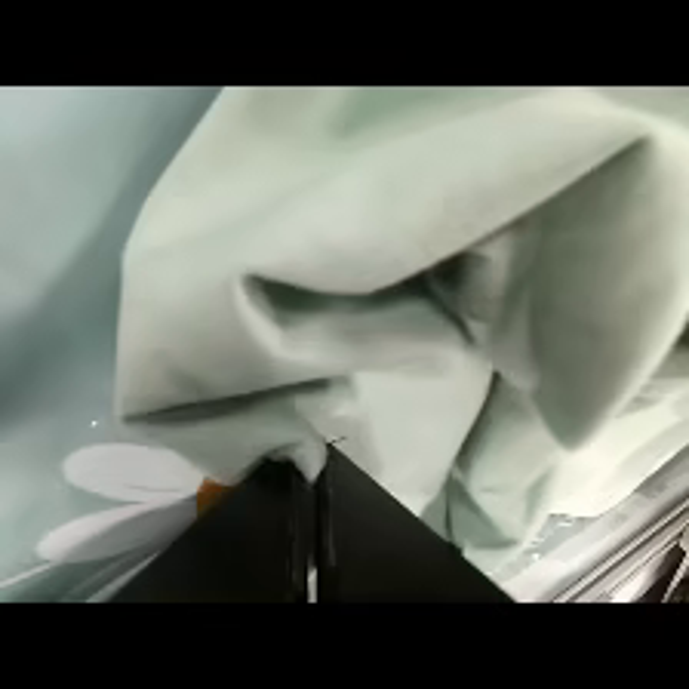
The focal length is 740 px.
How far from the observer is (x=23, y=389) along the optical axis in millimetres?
139

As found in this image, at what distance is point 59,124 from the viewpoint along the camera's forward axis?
0.380ft

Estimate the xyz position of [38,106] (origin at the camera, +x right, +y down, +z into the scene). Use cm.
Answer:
(-4.3, -3.8, 11.3)

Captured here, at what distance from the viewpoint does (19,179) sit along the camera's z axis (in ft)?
0.386

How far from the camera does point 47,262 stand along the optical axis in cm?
12.7

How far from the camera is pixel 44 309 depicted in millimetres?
132

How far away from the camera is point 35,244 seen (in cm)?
12.4

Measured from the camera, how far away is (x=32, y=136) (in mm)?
115

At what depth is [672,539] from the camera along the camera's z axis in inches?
22.19

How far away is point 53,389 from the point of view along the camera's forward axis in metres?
0.142
